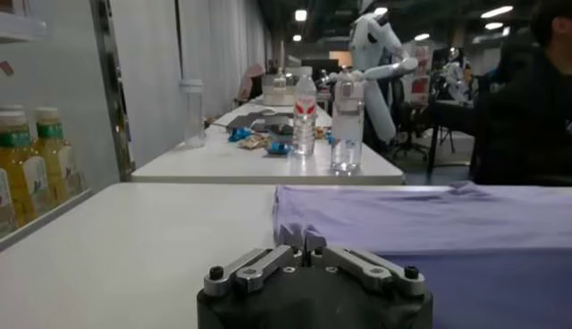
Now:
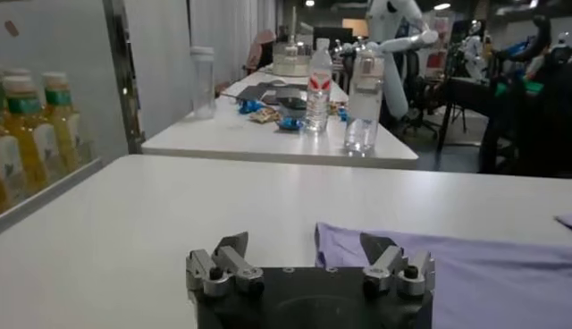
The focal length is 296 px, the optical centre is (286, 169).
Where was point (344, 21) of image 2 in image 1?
[330, 53]
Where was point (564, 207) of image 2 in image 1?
[543, 213]
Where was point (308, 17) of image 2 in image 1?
[296, 51]
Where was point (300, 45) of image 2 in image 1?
[288, 76]
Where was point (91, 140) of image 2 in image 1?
[82, 172]
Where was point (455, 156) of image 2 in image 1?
[446, 177]
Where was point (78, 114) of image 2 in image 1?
[69, 147]
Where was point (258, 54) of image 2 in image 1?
[249, 87]
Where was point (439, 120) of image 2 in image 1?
[427, 142]
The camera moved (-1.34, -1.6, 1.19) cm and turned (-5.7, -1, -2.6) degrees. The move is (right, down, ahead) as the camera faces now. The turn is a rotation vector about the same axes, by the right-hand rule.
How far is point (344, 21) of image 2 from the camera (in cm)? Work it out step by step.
Same point in image 1: (330, 53)
Lens distortion: small
With the camera's turn undone = (330, 53) rotated by (5.7, 1, 2.6) degrees = (344, 20)
Disparity in y = 20 - 21 = -1 px, too small to triangulate
Estimated depth ≈ 560.6 cm
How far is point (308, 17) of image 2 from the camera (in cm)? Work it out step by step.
Same point in image 1: (296, 51)
Lens distortion: small
With the camera's turn undone = (296, 51) rotated by (5.7, 1, 2.6) degrees = (308, 16)
Disparity in y = 16 - 17 = -1 px, too small to triangulate
Estimated depth ≈ 575.7 cm
